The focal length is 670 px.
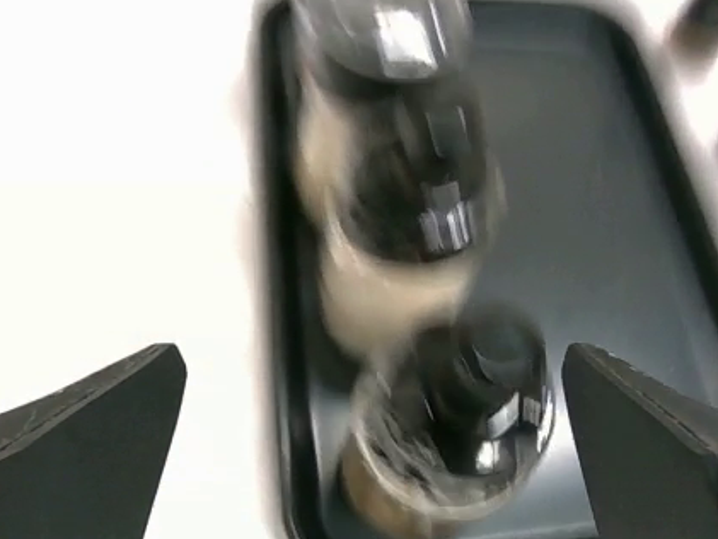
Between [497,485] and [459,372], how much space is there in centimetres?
4.6

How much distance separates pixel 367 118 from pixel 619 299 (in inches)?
7.09

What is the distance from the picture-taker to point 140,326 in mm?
316

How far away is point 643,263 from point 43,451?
0.34 metres

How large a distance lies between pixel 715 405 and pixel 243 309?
0.24 metres

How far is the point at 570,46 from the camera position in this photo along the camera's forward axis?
1.447 feet

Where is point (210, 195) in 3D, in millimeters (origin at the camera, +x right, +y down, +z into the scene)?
(-77, -39, 354)

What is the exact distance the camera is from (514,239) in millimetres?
361

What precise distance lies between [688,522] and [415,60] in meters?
0.19

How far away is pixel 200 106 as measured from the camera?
1.251 feet

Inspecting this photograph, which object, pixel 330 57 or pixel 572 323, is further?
pixel 572 323

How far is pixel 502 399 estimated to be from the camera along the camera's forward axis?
18.6cm

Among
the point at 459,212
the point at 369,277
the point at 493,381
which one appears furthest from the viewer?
the point at 369,277

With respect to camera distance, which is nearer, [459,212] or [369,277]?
[459,212]

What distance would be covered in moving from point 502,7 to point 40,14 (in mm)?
282

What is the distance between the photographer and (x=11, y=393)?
0.29m

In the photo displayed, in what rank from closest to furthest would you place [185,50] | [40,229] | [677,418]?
1. [677,418]
2. [40,229]
3. [185,50]

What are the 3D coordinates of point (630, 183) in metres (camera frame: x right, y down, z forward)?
(0.162, -0.051, 0.390)

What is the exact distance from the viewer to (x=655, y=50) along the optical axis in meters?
0.45

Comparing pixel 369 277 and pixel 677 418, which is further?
pixel 369 277

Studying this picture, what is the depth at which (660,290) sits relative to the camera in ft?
1.17

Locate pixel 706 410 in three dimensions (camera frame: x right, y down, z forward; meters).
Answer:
(0.053, 0.021, 0.097)

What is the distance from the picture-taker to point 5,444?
92mm
